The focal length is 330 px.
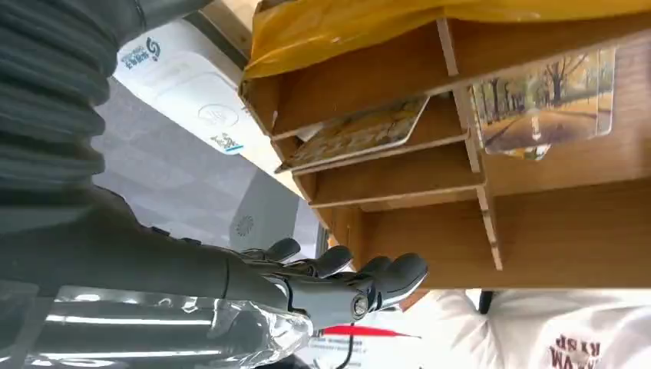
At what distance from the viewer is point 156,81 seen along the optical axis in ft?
0.789

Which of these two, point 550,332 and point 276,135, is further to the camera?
point 550,332

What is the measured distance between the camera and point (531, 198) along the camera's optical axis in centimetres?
23.0

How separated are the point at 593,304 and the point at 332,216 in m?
0.713

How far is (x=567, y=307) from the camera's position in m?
0.663

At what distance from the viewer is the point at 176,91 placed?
0.812 ft

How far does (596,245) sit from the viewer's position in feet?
0.653

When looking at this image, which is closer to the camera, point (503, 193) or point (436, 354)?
point (503, 193)

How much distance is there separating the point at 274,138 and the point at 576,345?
2.493 ft

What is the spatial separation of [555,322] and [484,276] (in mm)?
597

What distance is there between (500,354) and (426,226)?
0.572 metres

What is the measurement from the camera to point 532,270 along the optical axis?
8.22 inches

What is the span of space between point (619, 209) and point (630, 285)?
0.047 metres

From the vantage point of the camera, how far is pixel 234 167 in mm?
2079

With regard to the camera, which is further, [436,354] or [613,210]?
[436,354]

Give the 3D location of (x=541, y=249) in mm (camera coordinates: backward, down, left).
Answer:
(-212, 40, -139)

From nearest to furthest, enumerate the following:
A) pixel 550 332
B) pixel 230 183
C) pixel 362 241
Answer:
pixel 362 241
pixel 550 332
pixel 230 183

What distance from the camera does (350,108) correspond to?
0.537 ft

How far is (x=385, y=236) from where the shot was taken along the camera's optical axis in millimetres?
269

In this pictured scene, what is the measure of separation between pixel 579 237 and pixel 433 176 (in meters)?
0.107

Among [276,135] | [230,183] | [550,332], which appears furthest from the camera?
[230,183]

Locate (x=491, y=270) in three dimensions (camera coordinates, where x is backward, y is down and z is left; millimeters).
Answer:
(-220, 56, -110)

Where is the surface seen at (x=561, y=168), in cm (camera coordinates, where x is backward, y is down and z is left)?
(-21.3, -1.2, -15.2)
